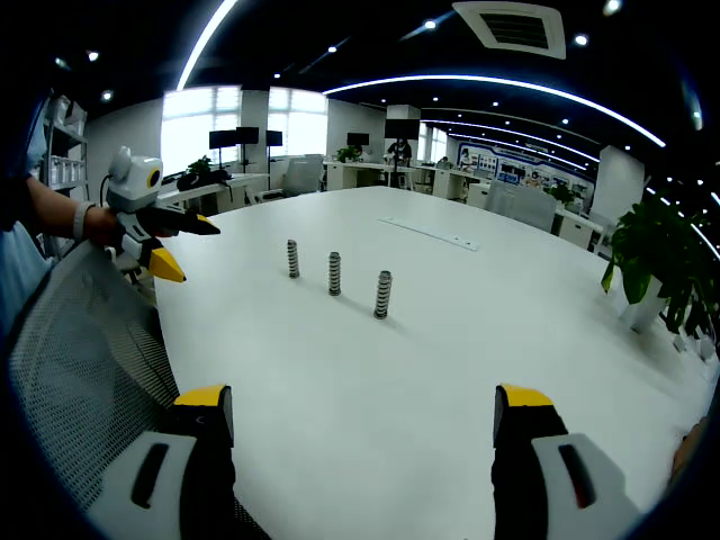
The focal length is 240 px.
Operator: So how far away from us is the springs @ (334,273) in this picture?
Robot: About 12.1 inches
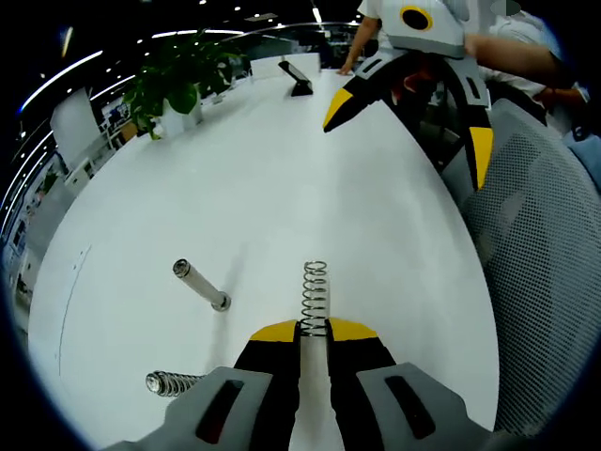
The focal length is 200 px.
Operator: So how far away from us is the point at (348,318) in this picture?
Robot: About 5.2 inches
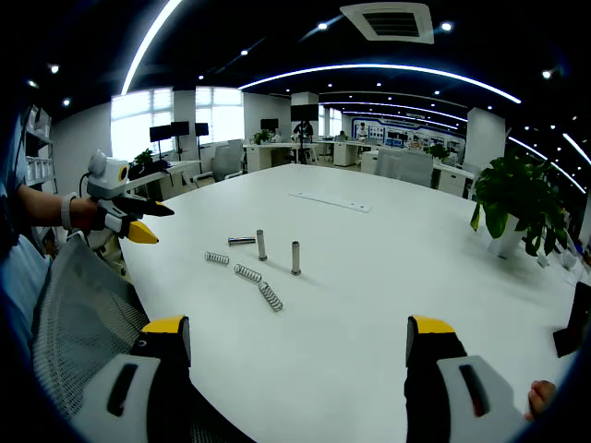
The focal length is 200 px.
Operator: So how far away from us is the point at (452,250) in this picture?
Robot: About 14.4 inches
